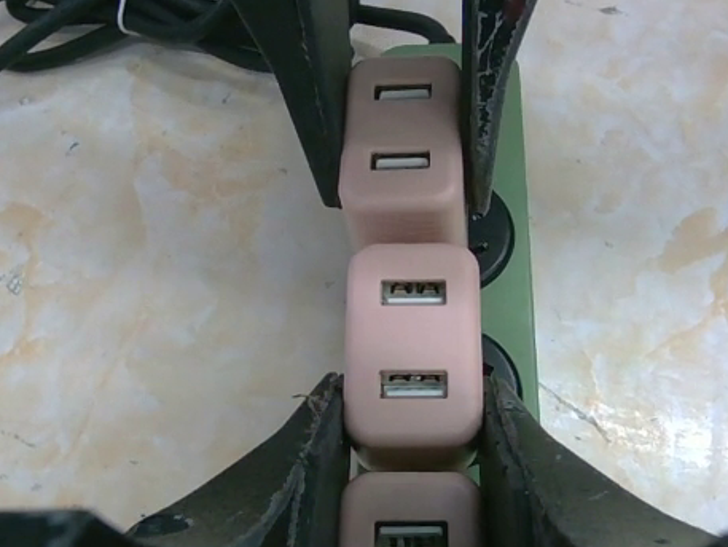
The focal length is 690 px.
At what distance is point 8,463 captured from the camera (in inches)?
8.58

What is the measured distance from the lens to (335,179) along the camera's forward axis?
15.1cm

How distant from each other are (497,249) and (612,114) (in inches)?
3.94

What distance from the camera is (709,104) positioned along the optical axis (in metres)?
0.245

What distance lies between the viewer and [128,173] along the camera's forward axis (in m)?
0.264

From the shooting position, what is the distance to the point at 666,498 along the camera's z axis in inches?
7.32

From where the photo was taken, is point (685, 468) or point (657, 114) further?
point (657, 114)

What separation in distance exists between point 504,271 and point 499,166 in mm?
36

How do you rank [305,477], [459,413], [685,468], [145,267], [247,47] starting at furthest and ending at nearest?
1. [247,47]
2. [145,267]
3. [685,468]
4. [459,413]
5. [305,477]

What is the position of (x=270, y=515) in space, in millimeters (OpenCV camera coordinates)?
(-10, 27, 77)

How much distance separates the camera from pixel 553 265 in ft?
0.734

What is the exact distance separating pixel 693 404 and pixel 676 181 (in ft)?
0.262

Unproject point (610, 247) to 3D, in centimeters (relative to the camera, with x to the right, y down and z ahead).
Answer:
(8.2, -0.9, 22.4)

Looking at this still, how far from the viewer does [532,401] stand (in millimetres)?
170

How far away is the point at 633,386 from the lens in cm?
20.2

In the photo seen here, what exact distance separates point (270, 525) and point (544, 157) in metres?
0.198

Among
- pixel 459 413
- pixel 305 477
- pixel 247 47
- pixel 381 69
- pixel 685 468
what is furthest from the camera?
pixel 247 47

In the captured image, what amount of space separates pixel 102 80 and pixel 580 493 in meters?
0.265

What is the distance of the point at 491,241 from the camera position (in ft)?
0.604

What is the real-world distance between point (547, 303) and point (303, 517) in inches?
6.16

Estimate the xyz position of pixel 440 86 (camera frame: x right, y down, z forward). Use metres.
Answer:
(0.017, -0.040, 0.147)

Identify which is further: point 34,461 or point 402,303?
point 34,461

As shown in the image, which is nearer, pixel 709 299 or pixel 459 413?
pixel 459 413
